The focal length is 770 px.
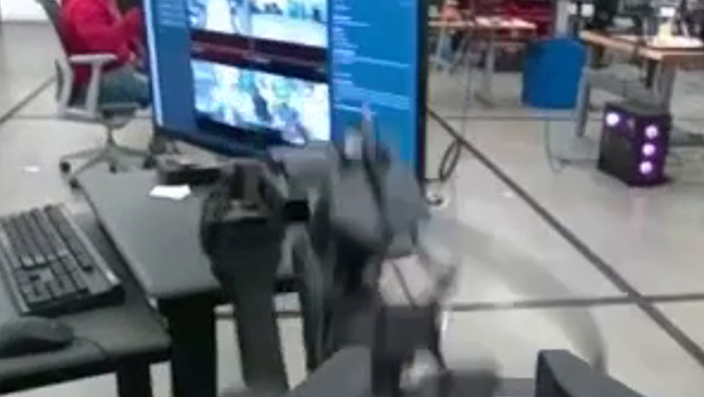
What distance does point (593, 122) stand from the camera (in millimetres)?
6514

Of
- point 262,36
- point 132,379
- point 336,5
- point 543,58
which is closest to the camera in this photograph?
point 336,5

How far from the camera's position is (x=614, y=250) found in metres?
4.067

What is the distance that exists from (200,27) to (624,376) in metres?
2.199

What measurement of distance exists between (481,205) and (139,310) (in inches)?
140.80

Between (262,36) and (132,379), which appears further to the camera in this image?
(132,379)

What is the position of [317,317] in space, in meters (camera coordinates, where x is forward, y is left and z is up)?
(0.515, 0.023, -0.080)

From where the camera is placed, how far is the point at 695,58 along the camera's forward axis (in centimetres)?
527.9

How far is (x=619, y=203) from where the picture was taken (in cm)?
479.6

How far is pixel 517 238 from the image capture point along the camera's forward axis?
13.607ft

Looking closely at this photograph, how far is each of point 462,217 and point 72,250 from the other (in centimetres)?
326.8

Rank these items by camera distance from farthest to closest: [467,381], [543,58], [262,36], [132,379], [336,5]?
[543,58] > [132,379] > [262,36] > [336,5] > [467,381]

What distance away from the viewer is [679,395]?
2.750 meters

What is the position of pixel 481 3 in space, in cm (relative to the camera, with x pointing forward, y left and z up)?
(636.2, -106.3, 158.1)

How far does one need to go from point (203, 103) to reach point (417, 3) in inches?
21.74

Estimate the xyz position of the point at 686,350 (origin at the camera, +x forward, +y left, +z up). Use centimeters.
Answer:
(308.1, -137.4, -62.6)

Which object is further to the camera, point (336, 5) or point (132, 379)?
point (132, 379)

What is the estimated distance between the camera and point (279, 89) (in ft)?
4.199

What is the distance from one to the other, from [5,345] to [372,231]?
2.719ft

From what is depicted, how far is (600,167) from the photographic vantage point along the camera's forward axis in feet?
17.956

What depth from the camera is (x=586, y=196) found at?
4925 millimetres

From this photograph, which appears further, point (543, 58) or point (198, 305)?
point (543, 58)

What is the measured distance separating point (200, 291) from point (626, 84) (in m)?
5.263
